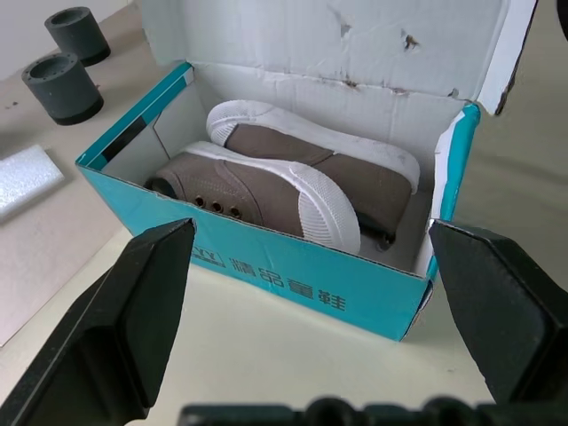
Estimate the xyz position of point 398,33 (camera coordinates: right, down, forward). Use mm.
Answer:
(67, -108, 206)

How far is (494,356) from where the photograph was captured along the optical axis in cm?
7.4

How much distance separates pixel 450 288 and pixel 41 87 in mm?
435

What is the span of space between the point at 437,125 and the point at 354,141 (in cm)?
5.5

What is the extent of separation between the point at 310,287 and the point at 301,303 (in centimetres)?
3.1

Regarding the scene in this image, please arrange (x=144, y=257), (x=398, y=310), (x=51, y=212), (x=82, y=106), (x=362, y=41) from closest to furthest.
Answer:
(x=144, y=257)
(x=398, y=310)
(x=362, y=41)
(x=51, y=212)
(x=82, y=106)

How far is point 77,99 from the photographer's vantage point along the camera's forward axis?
15.36 inches

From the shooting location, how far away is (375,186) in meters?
0.224

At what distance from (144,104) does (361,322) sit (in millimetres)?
210

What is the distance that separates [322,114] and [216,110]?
84mm

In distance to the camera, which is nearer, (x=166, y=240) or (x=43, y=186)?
(x=166, y=240)

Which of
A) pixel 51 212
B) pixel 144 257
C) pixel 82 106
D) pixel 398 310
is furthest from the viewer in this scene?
pixel 82 106

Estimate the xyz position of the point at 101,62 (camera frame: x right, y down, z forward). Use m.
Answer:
(-0.266, -0.220, 0.499)

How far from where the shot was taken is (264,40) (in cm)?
25.0

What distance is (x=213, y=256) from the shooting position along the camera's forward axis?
229 mm

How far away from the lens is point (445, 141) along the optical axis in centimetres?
20.1

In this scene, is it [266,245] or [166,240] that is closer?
[166,240]

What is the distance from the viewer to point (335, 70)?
24.2 centimetres

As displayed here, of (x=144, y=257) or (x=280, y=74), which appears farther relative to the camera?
(x=280, y=74)

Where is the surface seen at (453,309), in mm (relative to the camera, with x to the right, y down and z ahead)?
(44, 25, 91)

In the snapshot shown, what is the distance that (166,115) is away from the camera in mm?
268

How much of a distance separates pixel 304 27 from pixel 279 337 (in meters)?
0.203

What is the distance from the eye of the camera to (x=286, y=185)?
0.213 metres
